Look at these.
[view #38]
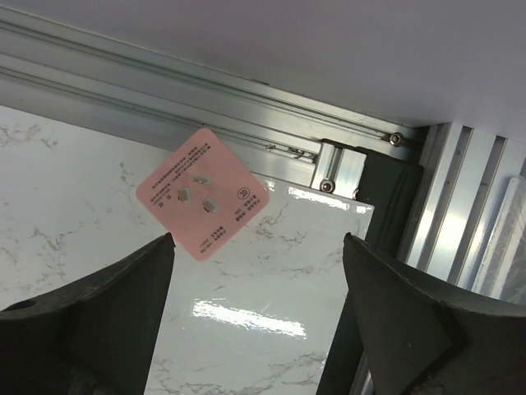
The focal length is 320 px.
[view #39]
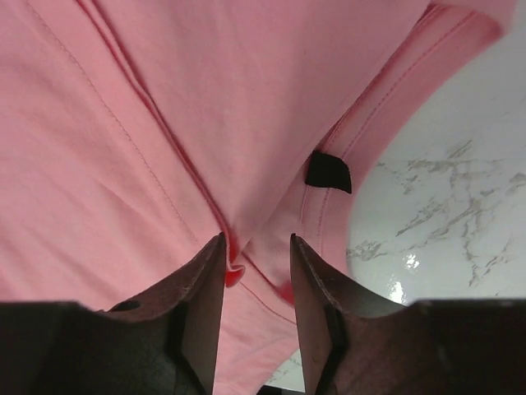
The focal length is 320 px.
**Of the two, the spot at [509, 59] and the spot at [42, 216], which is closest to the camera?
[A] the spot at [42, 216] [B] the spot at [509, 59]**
[B]

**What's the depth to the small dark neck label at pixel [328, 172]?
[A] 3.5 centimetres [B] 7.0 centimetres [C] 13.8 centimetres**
[C]

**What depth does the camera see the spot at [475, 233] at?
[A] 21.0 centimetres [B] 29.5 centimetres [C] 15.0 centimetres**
[C]

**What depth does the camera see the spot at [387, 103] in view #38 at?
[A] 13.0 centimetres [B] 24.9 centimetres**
[B]

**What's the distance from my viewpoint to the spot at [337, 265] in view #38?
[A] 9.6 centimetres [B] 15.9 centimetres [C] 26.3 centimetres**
[C]

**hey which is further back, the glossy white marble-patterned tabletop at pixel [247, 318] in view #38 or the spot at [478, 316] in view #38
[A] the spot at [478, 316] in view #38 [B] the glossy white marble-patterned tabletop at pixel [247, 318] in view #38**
[B]

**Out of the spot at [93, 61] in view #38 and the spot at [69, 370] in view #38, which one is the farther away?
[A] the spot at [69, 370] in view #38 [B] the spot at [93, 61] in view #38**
[B]

